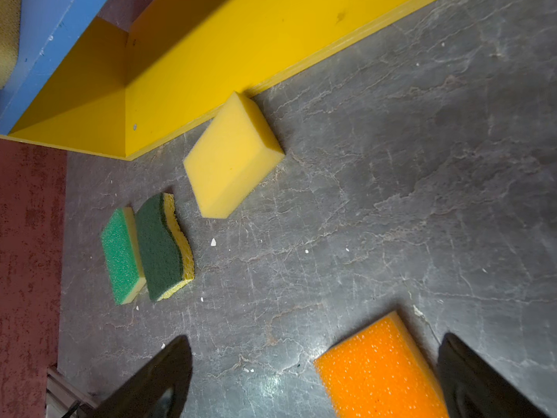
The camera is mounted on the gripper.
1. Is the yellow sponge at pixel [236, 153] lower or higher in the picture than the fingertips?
higher
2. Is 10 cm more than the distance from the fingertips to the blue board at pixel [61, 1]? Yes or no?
no
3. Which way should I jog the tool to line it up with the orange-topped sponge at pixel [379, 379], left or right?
right
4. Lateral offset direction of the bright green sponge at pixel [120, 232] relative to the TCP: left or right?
left
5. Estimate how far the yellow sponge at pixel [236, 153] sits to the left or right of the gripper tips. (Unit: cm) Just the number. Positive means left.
+6.9
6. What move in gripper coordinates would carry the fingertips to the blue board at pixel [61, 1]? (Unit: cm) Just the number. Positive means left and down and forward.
[+16.2, -12.2, +13.9]
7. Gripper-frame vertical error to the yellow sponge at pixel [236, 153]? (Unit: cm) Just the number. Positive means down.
-2.1
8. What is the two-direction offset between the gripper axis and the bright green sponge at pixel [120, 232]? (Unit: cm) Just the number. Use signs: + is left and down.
[+27.8, +11.4]
